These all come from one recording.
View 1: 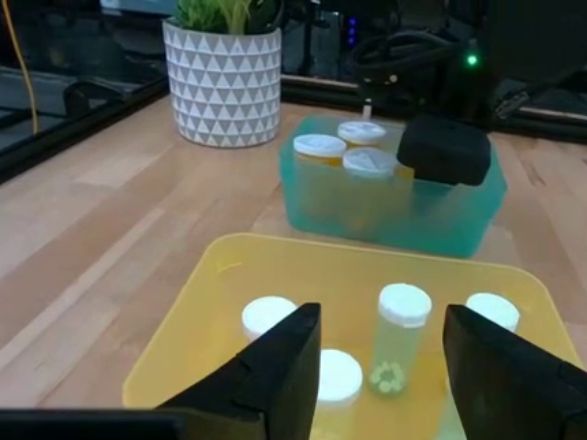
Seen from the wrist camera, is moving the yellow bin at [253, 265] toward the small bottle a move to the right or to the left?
right
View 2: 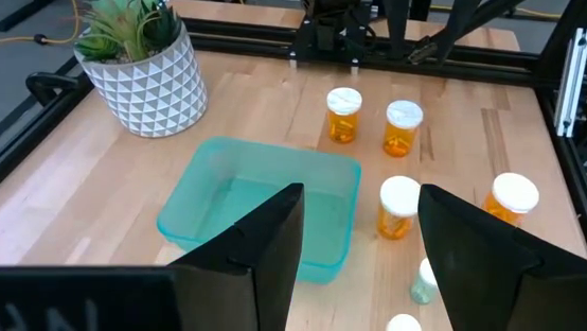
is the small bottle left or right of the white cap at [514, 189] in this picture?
left
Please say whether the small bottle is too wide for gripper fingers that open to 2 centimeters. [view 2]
yes
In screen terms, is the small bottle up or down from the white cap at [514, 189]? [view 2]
up
